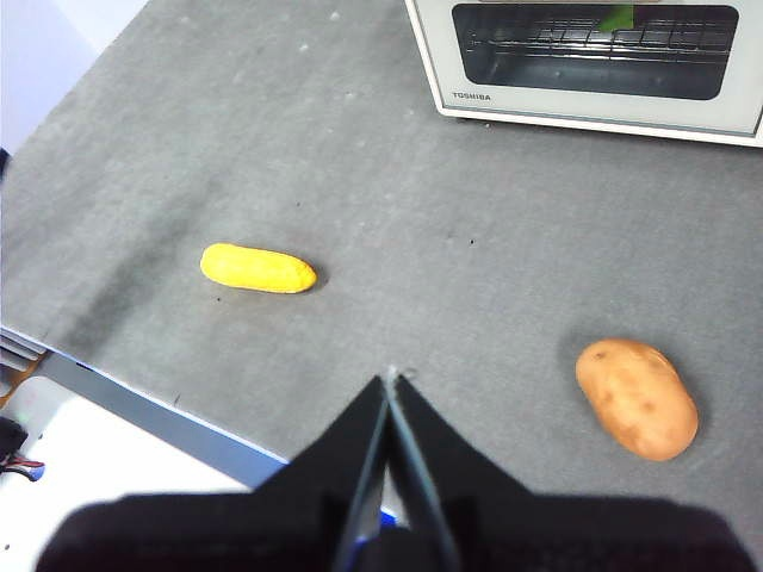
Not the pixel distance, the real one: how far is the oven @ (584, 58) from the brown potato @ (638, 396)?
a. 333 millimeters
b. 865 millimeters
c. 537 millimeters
a
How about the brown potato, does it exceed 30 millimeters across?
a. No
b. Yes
b
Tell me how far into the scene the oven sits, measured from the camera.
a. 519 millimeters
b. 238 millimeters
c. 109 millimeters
a
